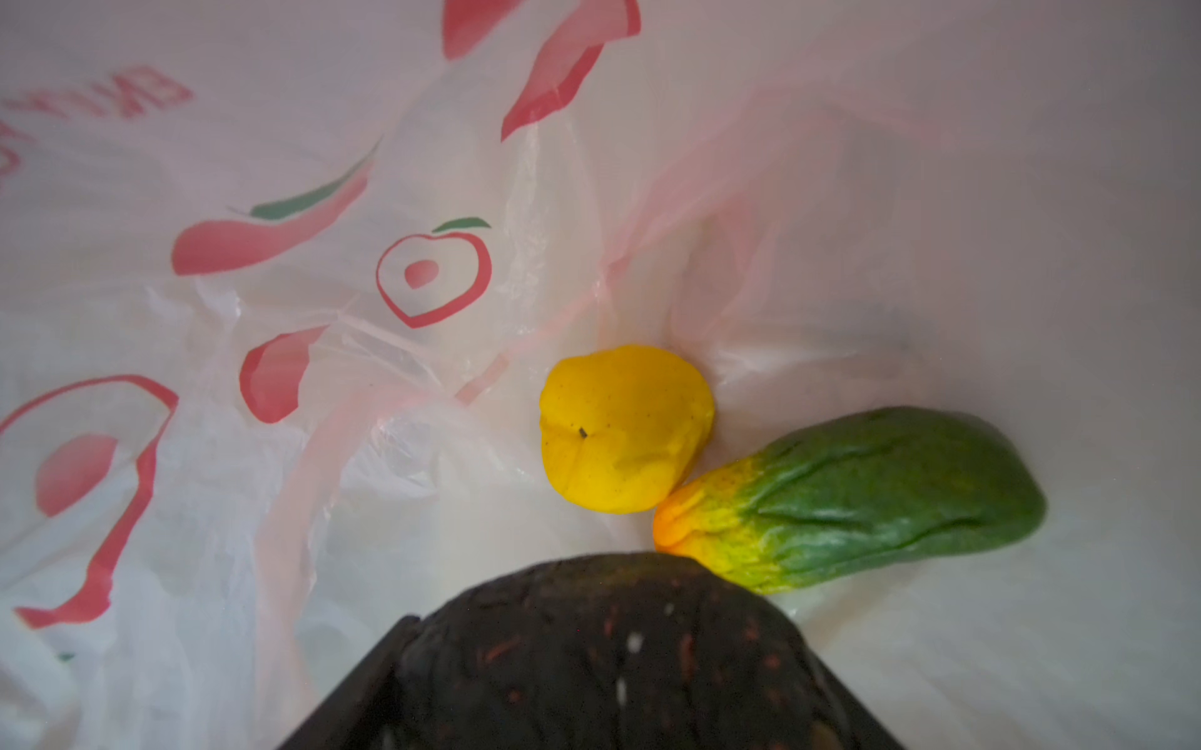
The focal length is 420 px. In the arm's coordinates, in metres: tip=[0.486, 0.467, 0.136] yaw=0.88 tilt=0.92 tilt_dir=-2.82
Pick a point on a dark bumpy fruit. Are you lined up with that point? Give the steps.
Dark bumpy fruit: pixel (603, 636)
Where the gripper would land if lowered vertically: (761, 541)
Gap right in the picture ≈ 0.020 m (as if seen from straight overhead; perspective puts the point's pixel left of the landing spot)
Gap up in the picture ≈ 0.013 m (as if seen from straight overhead; perspective puts the point's pixel below the landing spot)
Picture right, in the arm's axes = (cos(yaw), sin(yaw)) = (cos(0.88), sin(0.88)) = (0.637, 0.771)
Picture up, in the arm's axes = (-sin(yaw), cos(yaw)) = (-0.771, 0.637)
Move = gap right × picture right + gap up × picture up = 0.020 × (0.637, 0.771) + 0.013 × (-0.771, 0.637) = (0.003, 0.024) m
New position = tip + move = (0.486, 0.467) + (0.003, 0.024) = (0.489, 0.491) m
Distance to move = √(0.003² + 0.024²) = 0.024 m
Lined up (within 0.02 m)? 0.024 ≥ 0.02, so no
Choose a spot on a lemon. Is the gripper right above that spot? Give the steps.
Lemon: pixel (624, 429)
Where the gripper would land if lowered vertically: (761, 541)
Gap right in the picture ≈ -0.051 m
Gap up in the picture ≈ 0.033 m
Picture right, in the arm's axes = (cos(yaw), sin(yaw)) = (cos(0.88), sin(0.88)) = (0.637, 0.771)
Picture up, in the arm's axes = (-sin(yaw), cos(yaw)) = (-0.771, 0.637)
Move = gap right × picture right + gap up × picture up = -0.051 × (0.637, 0.771) + 0.033 × (-0.771, 0.637) = (-0.058, -0.018) m
New position = tip + move = (0.486, 0.467) + (-0.058, -0.018) = (0.428, 0.449) m
Distance to move = √((-0.058)² + (-0.018)²) = 0.061 m
Lined up (within 0.02 m)? 0.061 ≥ 0.02, so no
